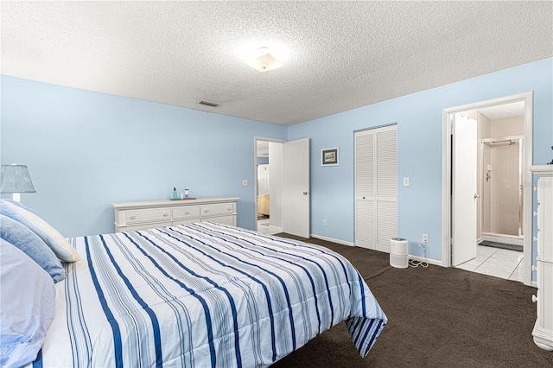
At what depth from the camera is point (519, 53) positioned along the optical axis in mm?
2619

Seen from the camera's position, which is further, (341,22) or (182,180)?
(182,180)

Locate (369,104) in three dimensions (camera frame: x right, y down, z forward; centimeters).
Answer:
(152, -130, 433)

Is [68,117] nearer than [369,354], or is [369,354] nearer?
[369,354]

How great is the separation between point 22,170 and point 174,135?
2036mm

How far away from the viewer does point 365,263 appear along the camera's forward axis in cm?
374

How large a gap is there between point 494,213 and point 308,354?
5.57 metres

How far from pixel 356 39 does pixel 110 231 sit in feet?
12.6

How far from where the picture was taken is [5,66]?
2.78 metres

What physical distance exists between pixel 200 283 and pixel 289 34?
2.05 meters

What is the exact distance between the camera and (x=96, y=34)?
7.19 ft

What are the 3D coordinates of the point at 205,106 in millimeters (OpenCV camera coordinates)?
(-1165, -1263, 4316)

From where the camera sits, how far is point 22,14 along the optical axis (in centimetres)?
192

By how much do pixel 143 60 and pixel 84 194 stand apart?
1999 millimetres

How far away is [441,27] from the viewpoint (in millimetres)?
2150

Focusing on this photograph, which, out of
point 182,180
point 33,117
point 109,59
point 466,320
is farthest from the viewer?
point 182,180

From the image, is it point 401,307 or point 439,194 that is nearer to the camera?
point 401,307

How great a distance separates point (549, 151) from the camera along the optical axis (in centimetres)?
271

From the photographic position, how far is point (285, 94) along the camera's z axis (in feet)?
12.3

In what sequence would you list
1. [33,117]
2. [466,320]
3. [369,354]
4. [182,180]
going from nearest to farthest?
1. [369,354]
2. [466,320]
3. [33,117]
4. [182,180]

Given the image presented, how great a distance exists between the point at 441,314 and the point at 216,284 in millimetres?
2136

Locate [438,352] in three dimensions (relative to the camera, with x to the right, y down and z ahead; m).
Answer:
(1.12, 1.16, 1.82)

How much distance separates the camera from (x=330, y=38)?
7.53 feet
